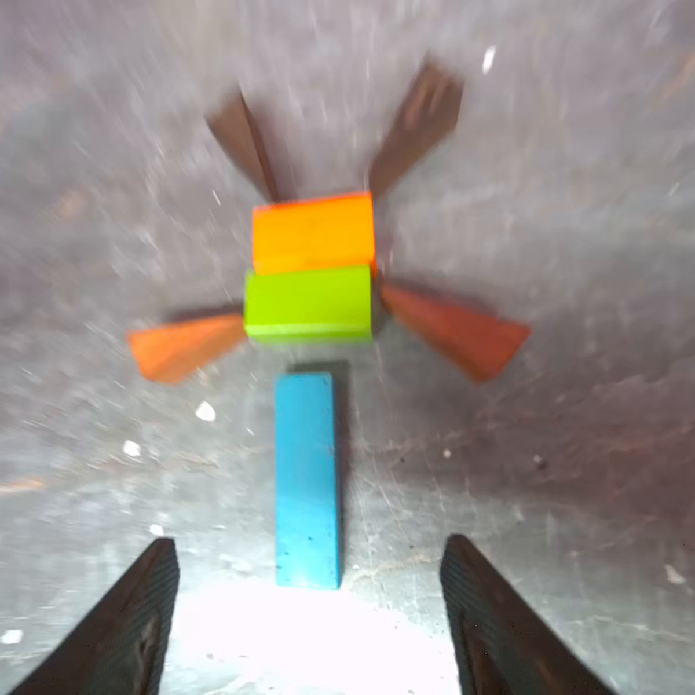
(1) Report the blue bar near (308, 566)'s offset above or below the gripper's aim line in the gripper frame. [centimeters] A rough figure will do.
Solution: 8 down
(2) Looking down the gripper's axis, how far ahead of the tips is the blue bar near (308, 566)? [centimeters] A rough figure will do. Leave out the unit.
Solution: 5
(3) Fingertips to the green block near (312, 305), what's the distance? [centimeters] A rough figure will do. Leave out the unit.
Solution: 11
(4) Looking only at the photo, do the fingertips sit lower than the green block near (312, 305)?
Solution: yes
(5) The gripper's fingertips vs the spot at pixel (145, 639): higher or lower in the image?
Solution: higher
